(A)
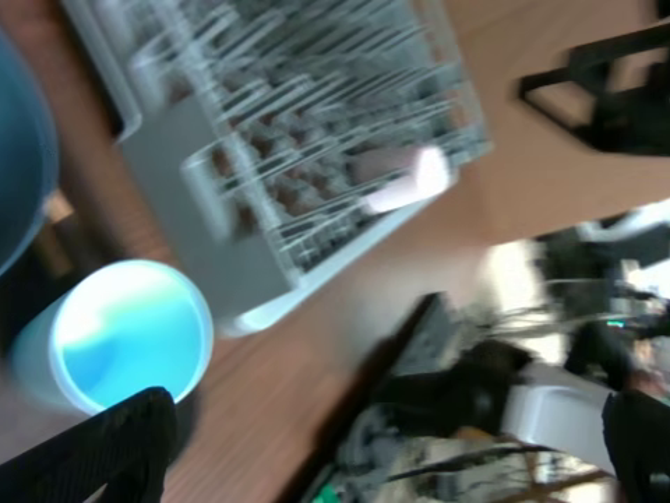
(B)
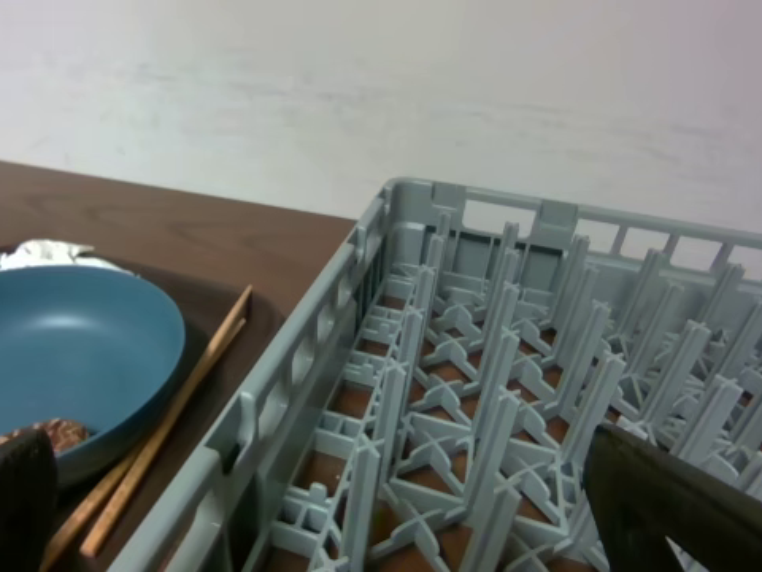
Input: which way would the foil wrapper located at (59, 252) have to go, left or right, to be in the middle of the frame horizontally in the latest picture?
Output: right
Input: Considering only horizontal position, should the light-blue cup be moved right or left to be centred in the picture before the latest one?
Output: right
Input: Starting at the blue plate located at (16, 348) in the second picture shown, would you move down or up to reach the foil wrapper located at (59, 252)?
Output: up
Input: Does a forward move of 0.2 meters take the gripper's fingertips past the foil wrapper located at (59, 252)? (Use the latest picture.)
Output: no
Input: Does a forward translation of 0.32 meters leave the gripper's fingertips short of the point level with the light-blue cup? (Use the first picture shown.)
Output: no
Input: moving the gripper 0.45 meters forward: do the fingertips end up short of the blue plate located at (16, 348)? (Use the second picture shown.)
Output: no
